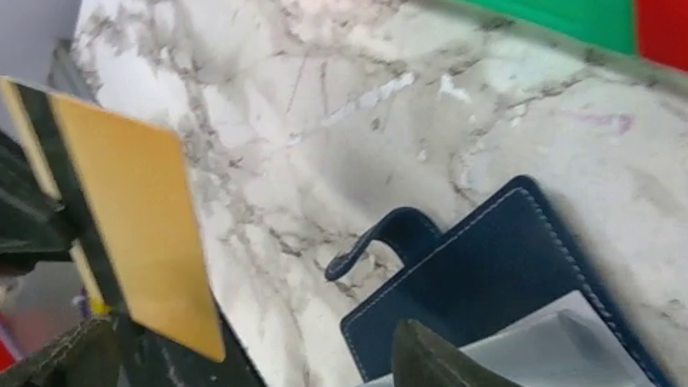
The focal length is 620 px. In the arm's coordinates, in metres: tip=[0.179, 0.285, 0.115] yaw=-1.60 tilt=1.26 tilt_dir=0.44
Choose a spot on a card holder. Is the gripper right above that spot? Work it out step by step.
Card holder: pixel (466, 280)
Going straight down, the gripper lands at: (483, 331)
Gap right in the picture ≈ -0.004 m
Gap up in the picture ≈ 0.017 m
Picture right, in the arm's axes = (cos(yaw), sin(yaw)) = (cos(-1.60), sin(-1.60)) = (-0.029, -1.000)
Picture up, in the arm's axes = (-sin(yaw), cos(yaw)) = (1.000, -0.029)
Move = gap right * picture right + gap up * picture up = -0.004 * (-0.029, -1.000) + 0.017 * (1.000, -0.029) = (0.017, 0.004) m
New position = tip + move = (0.179, 0.285) + (0.017, 0.004) = (0.196, 0.289) m
Distance to move = sqrt(0.017^2 + 0.004^2) = 0.017 m
Lined up (within 0.02 m)? 0.017 < 0.02, so yes
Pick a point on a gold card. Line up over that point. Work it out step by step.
Gold card: pixel (137, 227)
Going straight down, the gripper lands at: (483, 331)
Gap right in the picture ≈ -0.024 m
Gap up in the picture ≈ 0.027 m
Picture right, in the arm's axes = (cos(yaw), sin(yaw)) = (cos(-1.60), sin(-1.60)) = (-0.029, -1.000)
Picture up, in the arm's axes = (-sin(yaw), cos(yaw)) = (1.000, -0.029)
Move = gap right * picture right + gap up * picture up = -0.024 * (-0.029, -1.000) + 0.027 * (1.000, -0.029) = (0.028, 0.023) m
New position = tip + move = (0.179, 0.285) + (0.028, 0.023) = (0.207, 0.308) m
Distance to move = sqrt(0.028^2 + 0.023^2) = 0.036 m
Already lined up (within 0.02 m)? 0.036 >= 0.02, so no
